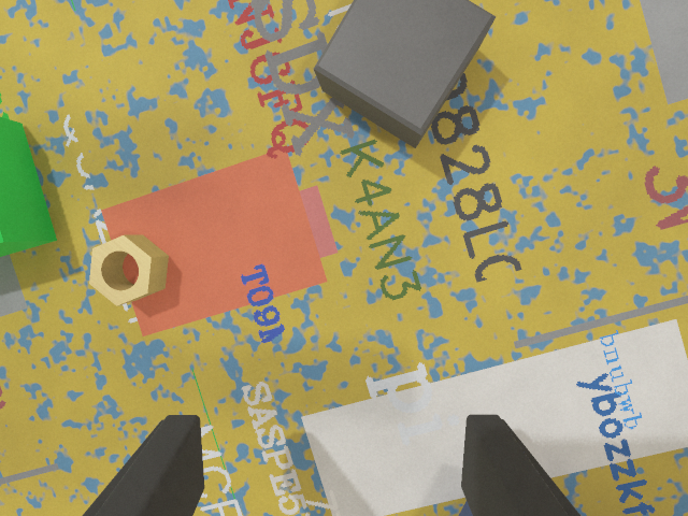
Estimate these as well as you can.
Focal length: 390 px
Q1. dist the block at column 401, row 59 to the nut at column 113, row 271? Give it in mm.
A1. ~108 millimeters

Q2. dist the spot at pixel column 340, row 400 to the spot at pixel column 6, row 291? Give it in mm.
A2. ~121 millimeters

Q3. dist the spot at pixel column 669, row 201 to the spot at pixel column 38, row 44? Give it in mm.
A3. ~203 millimeters

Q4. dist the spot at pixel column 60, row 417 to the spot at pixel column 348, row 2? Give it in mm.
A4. ~168 millimeters

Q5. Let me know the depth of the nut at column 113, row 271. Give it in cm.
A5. ~12.7 centimeters

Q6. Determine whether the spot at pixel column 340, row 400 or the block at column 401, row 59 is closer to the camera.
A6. the block at column 401, row 59

